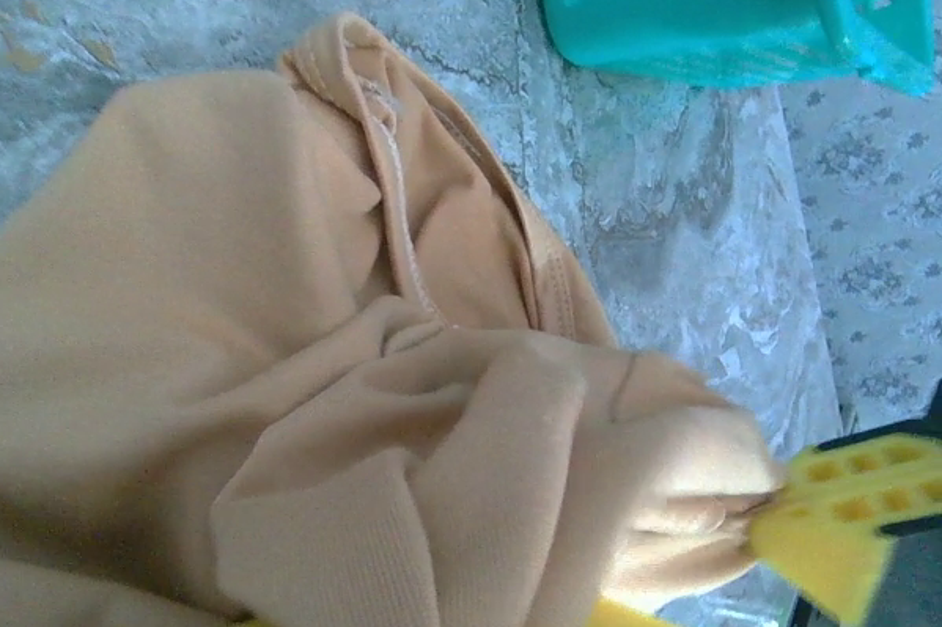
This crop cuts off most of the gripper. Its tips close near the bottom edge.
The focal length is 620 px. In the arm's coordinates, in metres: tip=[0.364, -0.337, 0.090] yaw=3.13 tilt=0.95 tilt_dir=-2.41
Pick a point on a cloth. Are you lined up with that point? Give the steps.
Cloth: pixel (409, 464)
Where the gripper would land, going straight down: (232, 550)
Gap right in the image: about -0.012 m, ignoring height (the point only appears right of the landing spot because of the viewpoint)
Gap up in the image: about 0.021 m
Image right, in the arm's axes = (cos(yaw), sin(yaw)) = (cos(3.13), sin(3.13)) = (-1.000, 0.012)
Image up, in the arm's axes = (-sin(yaw), cos(yaw)) = (-0.012, -1.000)
Move = gap right * image right + gap up * image up = -0.012 * (-1.000, 0.012) + 0.021 * (-0.012, -1.000) = (0.012, -0.021) m
New position = tip + move = (0.364, -0.337) + (0.012, -0.021) = (0.376, -0.358) m
Distance to move = sqrt(0.012^2 + (-0.021)^2) = 0.024 m
Lined up (within 0.02 m)? 0.024 >= 0.02, so no
